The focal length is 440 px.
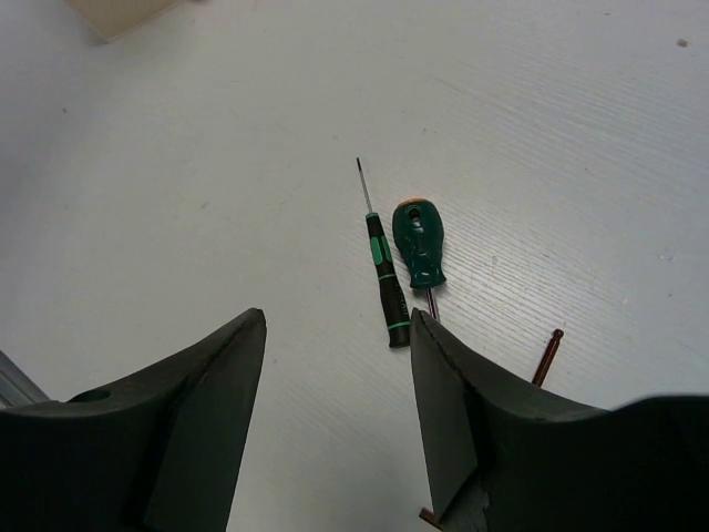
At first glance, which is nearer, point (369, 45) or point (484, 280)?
point (484, 280)

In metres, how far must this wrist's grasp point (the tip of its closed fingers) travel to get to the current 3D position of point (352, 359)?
0.16

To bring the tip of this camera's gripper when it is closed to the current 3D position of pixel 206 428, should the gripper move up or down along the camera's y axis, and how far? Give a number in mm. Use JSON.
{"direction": "down", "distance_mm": 17}

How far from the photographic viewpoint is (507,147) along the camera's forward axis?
1.029 ft

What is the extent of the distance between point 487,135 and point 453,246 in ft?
0.29

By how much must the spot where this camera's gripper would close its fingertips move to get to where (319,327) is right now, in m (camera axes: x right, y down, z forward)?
(-0.019, 0.023, 0.166)

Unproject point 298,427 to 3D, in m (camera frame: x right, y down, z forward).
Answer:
(-0.039, 0.108, 0.303)

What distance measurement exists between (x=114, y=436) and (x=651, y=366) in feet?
0.98

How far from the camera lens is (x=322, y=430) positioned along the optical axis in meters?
0.30

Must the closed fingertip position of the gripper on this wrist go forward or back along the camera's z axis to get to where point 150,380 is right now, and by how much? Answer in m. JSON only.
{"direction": "back", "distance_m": 0.064}

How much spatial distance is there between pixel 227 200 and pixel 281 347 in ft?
0.43

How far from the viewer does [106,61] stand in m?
0.43

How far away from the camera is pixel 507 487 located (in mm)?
61

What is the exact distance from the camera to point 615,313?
274 mm

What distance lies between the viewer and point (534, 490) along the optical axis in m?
0.06

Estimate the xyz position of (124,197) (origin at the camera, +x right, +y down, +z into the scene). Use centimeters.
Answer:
(-20.5, -6.7, 38.4)

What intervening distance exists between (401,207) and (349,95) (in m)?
0.12

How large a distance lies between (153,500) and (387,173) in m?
0.29

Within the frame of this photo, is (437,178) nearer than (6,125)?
Yes

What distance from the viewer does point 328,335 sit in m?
0.31

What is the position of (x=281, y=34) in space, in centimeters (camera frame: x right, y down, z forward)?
(-6.5, -21.2, 38.4)

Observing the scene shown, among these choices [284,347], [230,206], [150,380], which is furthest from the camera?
[230,206]

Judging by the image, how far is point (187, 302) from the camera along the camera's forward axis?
0.34 meters

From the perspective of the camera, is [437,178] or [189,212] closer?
[437,178]

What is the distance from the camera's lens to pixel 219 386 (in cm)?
10.3

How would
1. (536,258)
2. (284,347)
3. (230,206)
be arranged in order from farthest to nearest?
1. (230,206)
2. (284,347)
3. (536,258)

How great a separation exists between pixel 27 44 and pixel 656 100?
0.60 metres
